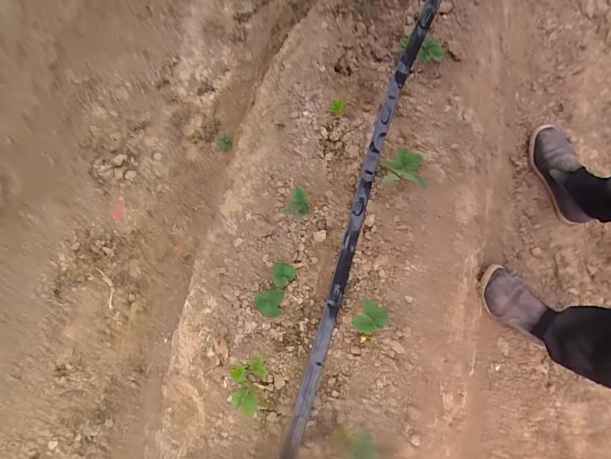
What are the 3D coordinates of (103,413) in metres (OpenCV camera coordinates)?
(-0.493, 0.447, 0.858)

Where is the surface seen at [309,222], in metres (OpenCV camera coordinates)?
(0.007, -0.012, 0.625)

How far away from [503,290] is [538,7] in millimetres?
855

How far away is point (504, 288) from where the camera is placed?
0.859 meters

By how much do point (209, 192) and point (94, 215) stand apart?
0.337m

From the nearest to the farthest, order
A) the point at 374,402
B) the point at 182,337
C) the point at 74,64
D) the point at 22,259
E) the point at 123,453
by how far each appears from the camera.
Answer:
the point at 374,402
the point at 182,337
the point at 123,453
the point at 22,259
the point at 74,64

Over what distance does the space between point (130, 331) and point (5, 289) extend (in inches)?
12.88

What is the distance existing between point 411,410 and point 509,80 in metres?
0.904

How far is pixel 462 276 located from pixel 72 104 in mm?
1119

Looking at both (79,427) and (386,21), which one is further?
(79,427)

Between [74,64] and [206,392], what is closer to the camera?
[206,392]

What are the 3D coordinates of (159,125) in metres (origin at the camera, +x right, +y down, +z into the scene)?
(-0.435, -0.310, 1.051)

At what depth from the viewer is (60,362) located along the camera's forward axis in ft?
2.962

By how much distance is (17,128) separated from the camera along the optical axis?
36.32 inches

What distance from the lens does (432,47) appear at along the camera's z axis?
64.8cm

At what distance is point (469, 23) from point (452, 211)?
1.319 feet

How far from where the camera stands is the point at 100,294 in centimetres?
93.3

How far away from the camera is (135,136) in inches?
40.78

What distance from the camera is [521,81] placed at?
1015 millimetres

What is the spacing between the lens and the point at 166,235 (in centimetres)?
95.4

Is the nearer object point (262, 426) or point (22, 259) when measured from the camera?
point (262, 426)

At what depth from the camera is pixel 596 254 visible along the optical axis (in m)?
0.973

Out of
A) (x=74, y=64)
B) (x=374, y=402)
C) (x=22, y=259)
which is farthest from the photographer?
(x=74, y=64)
